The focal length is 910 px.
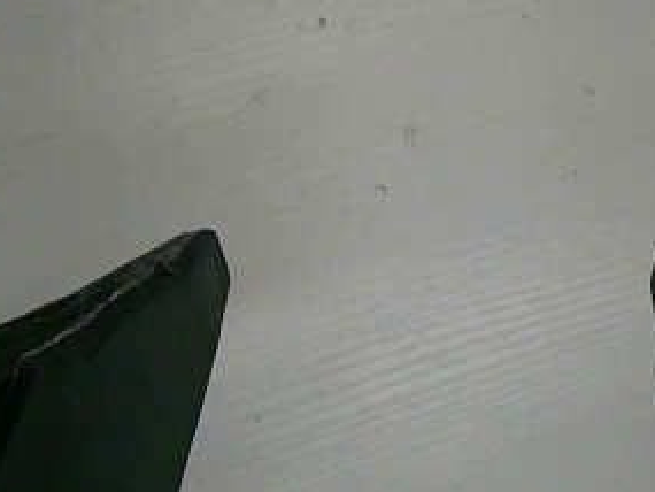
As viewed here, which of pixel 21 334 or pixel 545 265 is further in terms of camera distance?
pixel 545 265

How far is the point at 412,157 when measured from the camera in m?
0.289

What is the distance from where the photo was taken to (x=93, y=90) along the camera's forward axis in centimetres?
27.0

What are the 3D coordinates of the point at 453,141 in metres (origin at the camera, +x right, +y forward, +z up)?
(0.041, 0.291, 0.034)

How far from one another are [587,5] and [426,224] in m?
0.095

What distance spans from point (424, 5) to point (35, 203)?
131mm

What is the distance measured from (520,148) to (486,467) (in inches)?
4.17

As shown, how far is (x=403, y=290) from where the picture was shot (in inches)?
11.46

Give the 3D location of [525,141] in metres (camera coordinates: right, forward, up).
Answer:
(0.066, 0.296, 0.035)

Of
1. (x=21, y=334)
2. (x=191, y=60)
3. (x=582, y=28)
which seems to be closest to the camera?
(x=21, y=334)

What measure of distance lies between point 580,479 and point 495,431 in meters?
0.036

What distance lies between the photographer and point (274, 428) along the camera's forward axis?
0.286 meters

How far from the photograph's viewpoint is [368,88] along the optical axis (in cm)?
28.5

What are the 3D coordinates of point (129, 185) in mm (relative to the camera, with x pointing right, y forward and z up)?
(-57, 274, 18)

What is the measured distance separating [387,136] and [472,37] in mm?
44

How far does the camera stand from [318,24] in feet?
0.921

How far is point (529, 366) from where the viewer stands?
0.986 feet

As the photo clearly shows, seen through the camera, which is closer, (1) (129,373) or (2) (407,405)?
(1) (129,373)

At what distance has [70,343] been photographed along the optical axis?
10.4 centimetres

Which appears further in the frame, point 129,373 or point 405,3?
point 405,3

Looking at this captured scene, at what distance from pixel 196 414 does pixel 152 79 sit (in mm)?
151

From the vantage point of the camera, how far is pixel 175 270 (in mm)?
134

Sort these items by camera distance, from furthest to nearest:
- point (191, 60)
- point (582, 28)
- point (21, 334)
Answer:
point (582, 28) > point (191, 60) > point (21, 334)
